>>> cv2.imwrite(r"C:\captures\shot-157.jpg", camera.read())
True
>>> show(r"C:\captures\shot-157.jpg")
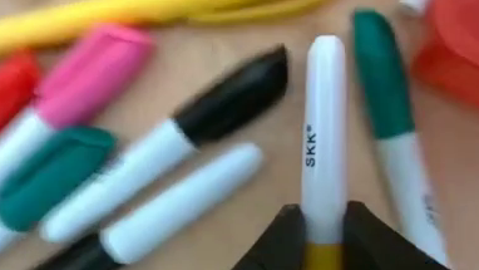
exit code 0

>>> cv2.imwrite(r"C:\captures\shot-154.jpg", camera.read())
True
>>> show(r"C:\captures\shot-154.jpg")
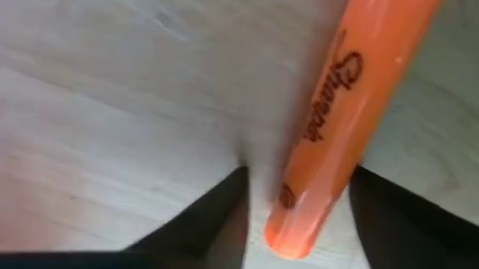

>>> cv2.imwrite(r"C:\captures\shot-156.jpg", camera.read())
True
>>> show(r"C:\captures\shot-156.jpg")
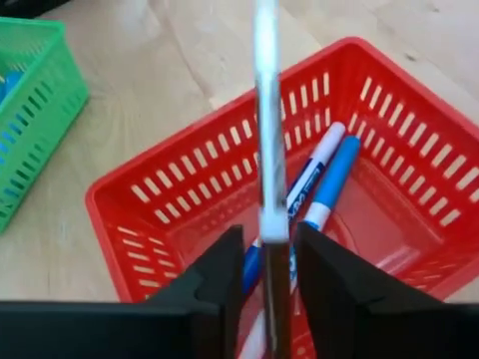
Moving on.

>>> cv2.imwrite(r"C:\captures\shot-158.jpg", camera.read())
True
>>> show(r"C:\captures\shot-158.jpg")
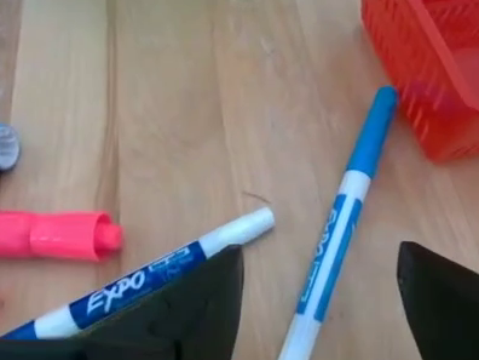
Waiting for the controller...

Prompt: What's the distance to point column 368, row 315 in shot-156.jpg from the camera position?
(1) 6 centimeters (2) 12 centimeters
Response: 1

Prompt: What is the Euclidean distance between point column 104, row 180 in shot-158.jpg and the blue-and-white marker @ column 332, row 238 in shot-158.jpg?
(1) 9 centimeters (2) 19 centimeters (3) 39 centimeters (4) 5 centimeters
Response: 1

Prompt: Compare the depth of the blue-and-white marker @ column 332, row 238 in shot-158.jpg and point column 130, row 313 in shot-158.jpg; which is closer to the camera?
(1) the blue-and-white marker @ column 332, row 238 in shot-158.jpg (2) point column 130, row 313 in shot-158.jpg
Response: 2

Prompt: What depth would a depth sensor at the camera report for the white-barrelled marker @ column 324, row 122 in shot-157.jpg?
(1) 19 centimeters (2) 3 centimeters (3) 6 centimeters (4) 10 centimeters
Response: 4

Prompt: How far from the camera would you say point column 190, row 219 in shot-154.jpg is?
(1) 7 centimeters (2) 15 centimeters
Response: 1

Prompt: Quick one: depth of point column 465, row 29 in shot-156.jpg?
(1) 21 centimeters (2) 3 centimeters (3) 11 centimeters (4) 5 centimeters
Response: 1

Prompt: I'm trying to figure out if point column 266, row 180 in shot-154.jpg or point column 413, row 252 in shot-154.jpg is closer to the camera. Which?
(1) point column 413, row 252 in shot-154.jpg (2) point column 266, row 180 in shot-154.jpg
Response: 1

